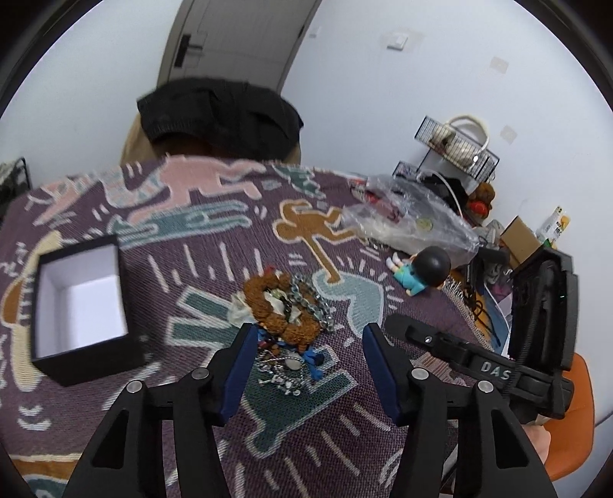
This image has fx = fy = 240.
the spot at 163,181 or the spot at 155,148 farther away: the spot at 155,148
deeper of the spot at 327,113 and the spot at 200,201: the spot at 327,113
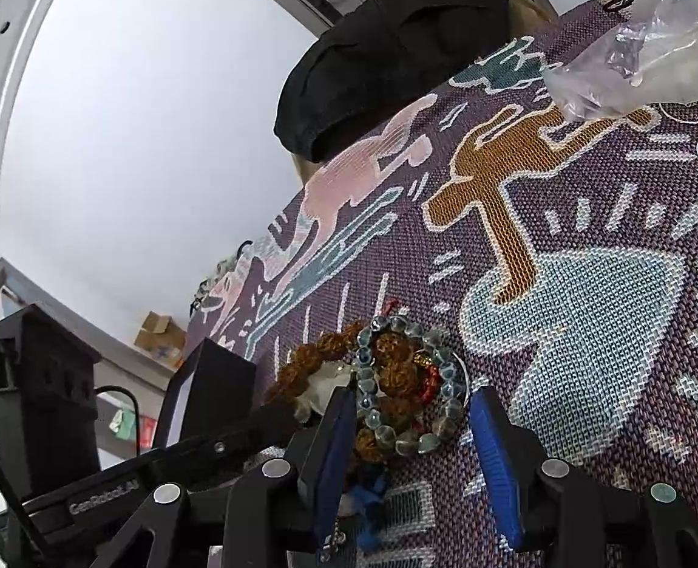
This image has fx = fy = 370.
the spot at 257,293 or the spot at 506,465 farther away: the spot at 257,293
deeper of the spot at 175,318 and the spot at 569,115: the spot at 175,318
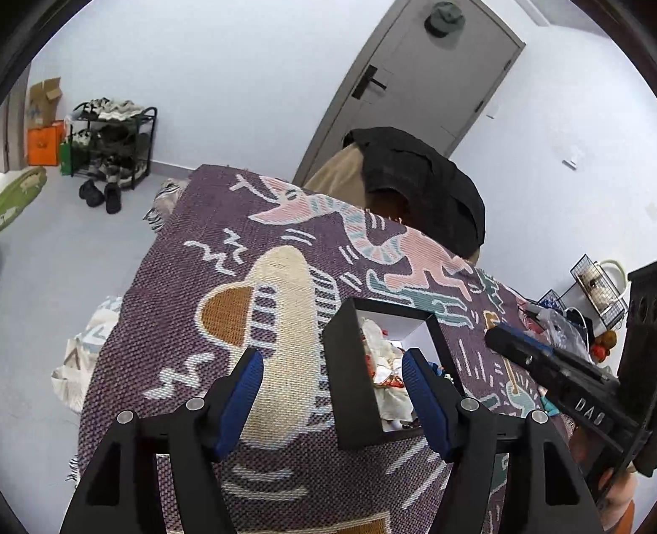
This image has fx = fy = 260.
the spot at 514,239 or the spot at 370,230 farther away: the spot at 514,239
deeper of the spot at 468,115 and the spot at 141,257: the spot at 468,115
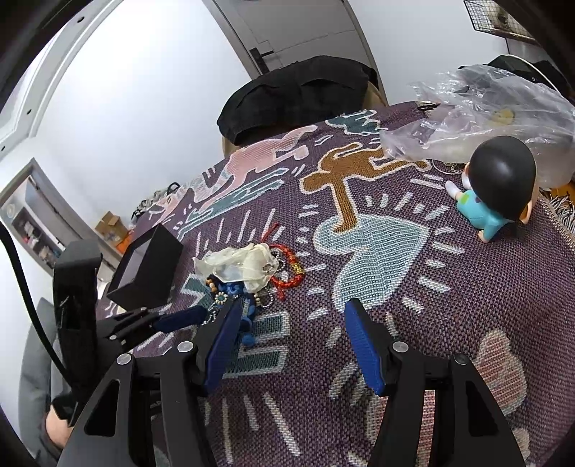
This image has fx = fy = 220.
the spot at 237,304 or the spot at 401,93 farther away: the spot at 401,93
deeper of the spot at 223,241 and the spot at 378,298: the spot at 223,241
